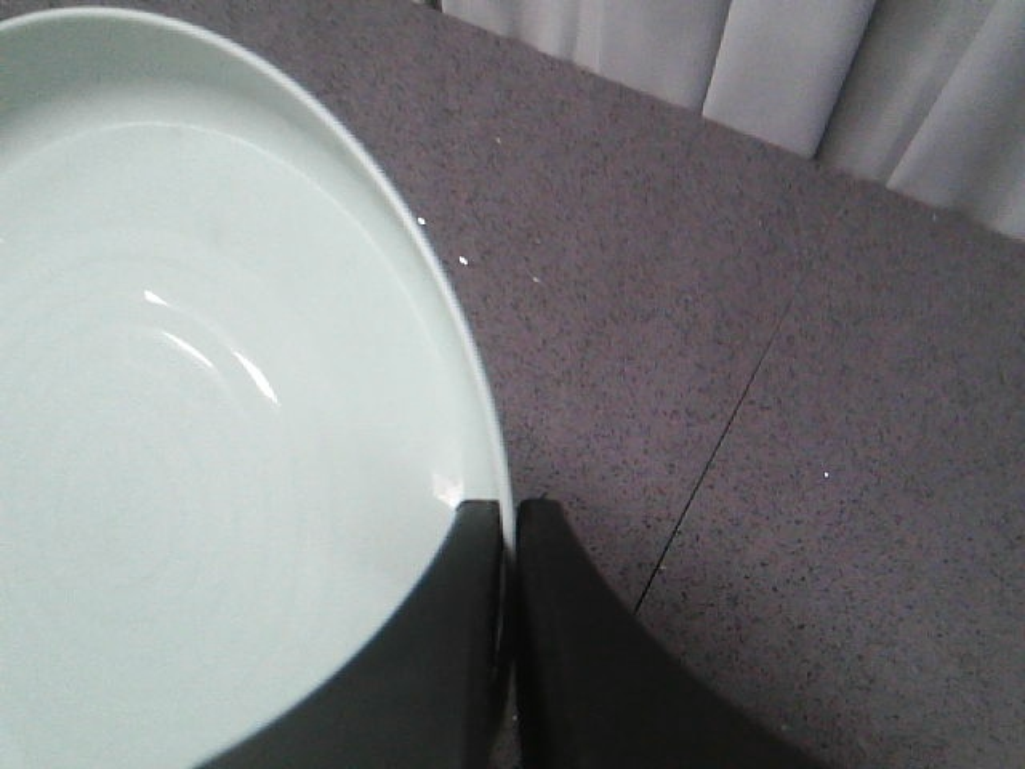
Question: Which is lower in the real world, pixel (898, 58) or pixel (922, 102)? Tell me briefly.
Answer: Of pixel (898, 58) and pixel (922, 102), pixel (922, 102) is lower.

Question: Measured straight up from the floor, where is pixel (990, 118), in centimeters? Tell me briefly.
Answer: Relative to the floor, the height of pixel (990, 118) is 8.0 centimeters.

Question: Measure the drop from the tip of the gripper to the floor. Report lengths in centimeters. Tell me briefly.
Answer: The fingertips are 31.4 centimeters off the floor.

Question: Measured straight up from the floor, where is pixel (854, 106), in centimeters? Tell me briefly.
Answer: Pixel (854, 106) is 5.0 centimeters above the floor.

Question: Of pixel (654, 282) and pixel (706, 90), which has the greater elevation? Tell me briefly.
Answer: Of pixel (654, 282) and pixel (706, 90), pixel (706, 90) is higher.

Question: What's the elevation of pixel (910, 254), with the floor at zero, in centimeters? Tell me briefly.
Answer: Pixel (910, 254) is 0.0 centimeters above the floor.

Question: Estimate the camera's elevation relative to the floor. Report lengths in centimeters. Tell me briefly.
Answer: The camera is 43.2 centimeters above the floor.

